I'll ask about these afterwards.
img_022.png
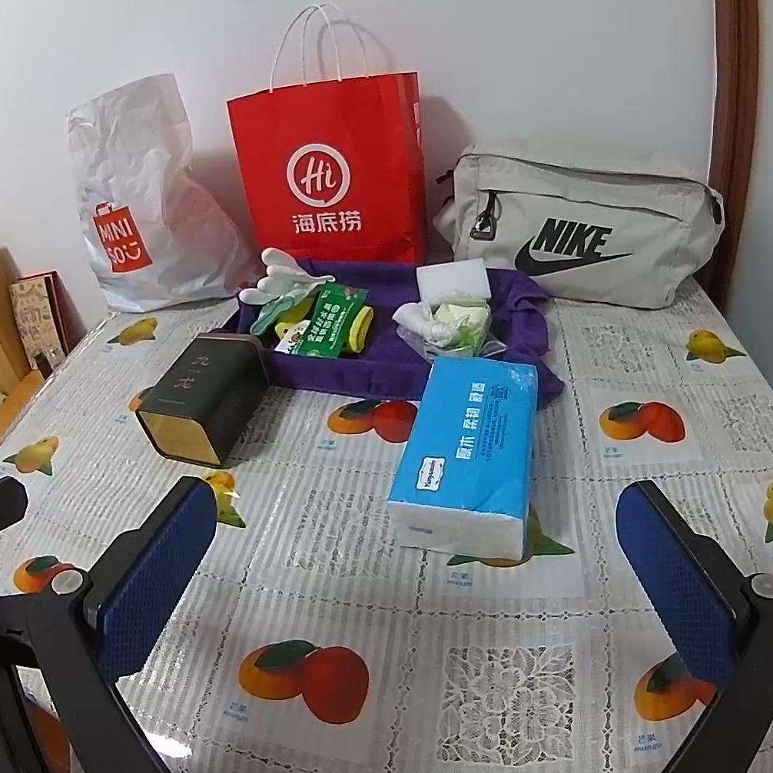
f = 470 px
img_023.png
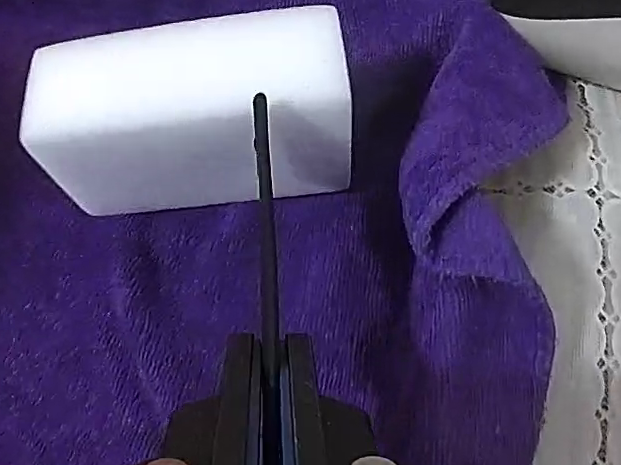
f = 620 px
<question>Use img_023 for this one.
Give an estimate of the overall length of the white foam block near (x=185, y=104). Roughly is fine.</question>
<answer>80 mm</answer>
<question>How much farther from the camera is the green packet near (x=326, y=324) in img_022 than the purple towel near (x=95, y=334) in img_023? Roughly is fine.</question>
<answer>338 mm</answer>
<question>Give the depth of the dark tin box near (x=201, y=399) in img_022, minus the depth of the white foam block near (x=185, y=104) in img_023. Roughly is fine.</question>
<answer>231 mm</answer>
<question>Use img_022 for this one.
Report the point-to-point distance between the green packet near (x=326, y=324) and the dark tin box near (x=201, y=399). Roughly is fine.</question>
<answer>176 mm</answer>
